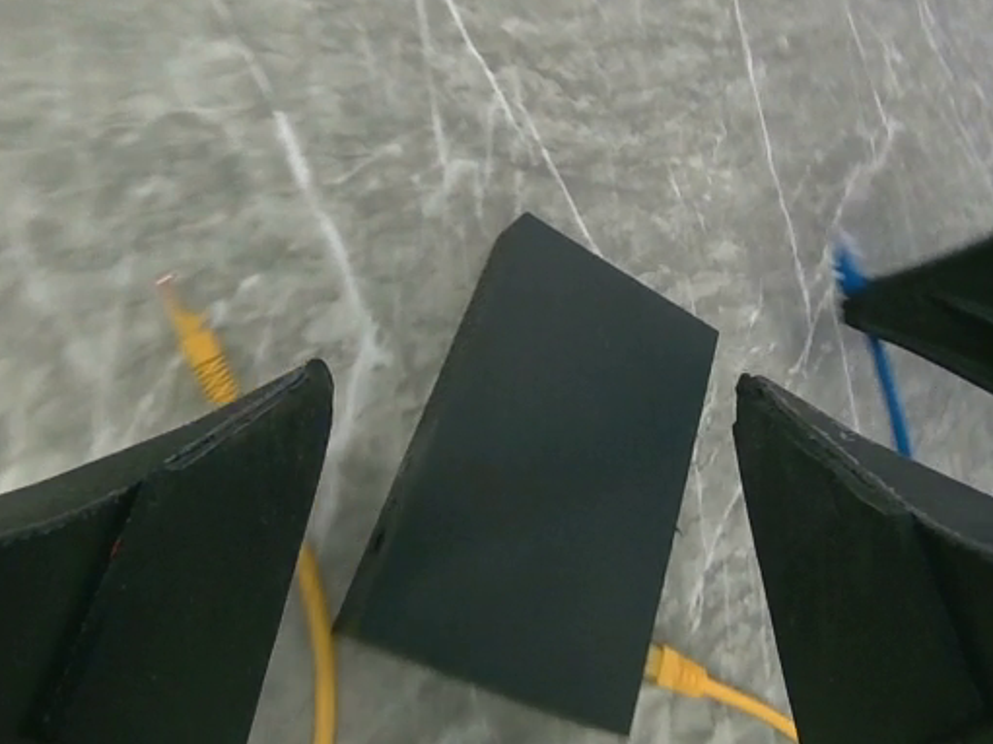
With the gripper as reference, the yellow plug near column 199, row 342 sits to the left.
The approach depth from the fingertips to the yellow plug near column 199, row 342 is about 4.9 cm.
